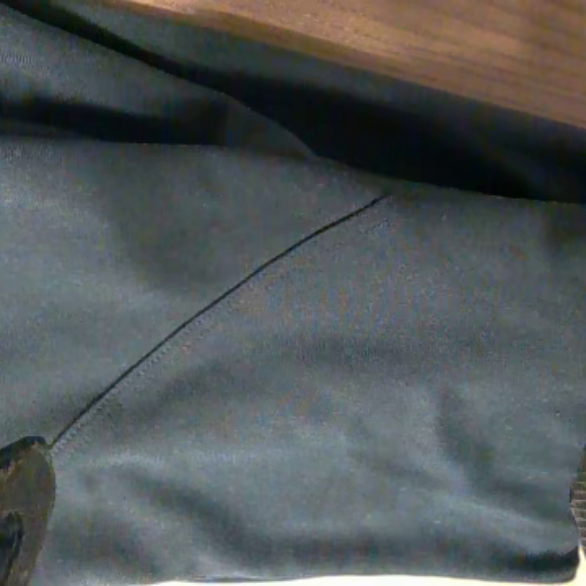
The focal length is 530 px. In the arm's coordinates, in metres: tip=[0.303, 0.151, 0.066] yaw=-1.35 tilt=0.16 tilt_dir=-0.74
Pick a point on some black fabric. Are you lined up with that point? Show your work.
Black fabric: pixel (284, 326)
Going straight down, the gripper lands at: (282, 326)
Gap right in the picture ≈ 0.001 m
Gap up in the picture ≈ 0.000 m
Picture right, in the arm's axes = (cos(yaw), sin(yaw)) = (cos(-1.35), sin(-1.35)) = (0.219, -0.976)
Picture up, in the arm's axes = (-sin(yaw), cos(yaw)) = (0.976, 0.219)
Move = gap right * picture right + gap up * picture up = 0.001 * (0.219, -0.976) + 0.000 * (0.976, 0.219) = (0.000, -0.001) m
New position = tip + move = (0.303, 0.151) + (0.000, -0.001) = (0.303, 0.150) m
Distance to move = sqrt(0.000^2 + (-0.001)^2) = 0.001 m
Lined up (within 0.02 m)? 0.001 < 0.02, so yes
